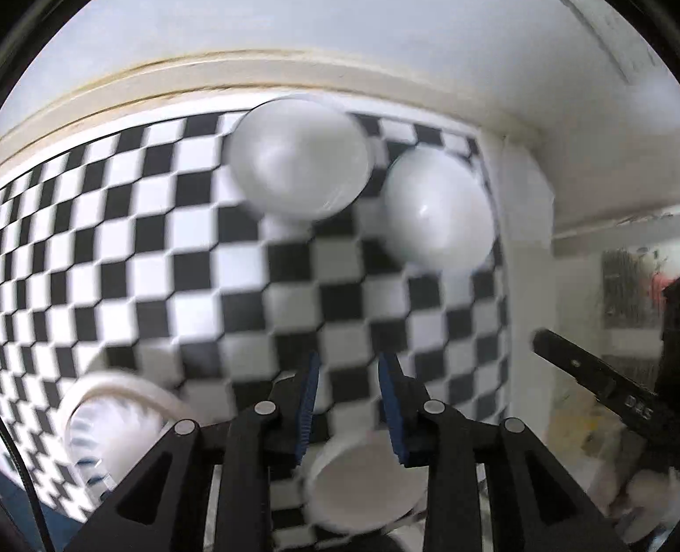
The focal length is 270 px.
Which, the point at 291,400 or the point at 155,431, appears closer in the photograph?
the point at 291,400

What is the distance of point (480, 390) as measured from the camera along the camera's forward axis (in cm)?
27.2

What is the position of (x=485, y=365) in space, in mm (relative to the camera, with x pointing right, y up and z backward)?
(174, -106, -277)

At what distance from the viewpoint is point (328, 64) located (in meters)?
0.22

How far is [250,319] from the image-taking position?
0.22 m

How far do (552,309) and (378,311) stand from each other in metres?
0.31

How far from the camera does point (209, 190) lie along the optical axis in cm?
21.6

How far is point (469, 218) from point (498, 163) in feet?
0.62

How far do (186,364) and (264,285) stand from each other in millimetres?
100

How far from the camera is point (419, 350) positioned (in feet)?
0.84

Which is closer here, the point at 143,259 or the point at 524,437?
the point at 524,437

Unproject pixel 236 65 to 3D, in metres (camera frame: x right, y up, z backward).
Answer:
(-0.109, 0.221, -0.202)

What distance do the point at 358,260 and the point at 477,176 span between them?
0.21 m

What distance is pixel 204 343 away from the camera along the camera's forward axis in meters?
0.20

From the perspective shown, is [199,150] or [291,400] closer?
[291,400]

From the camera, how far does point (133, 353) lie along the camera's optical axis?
0.18 meters

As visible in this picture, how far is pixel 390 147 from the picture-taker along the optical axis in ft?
0.89
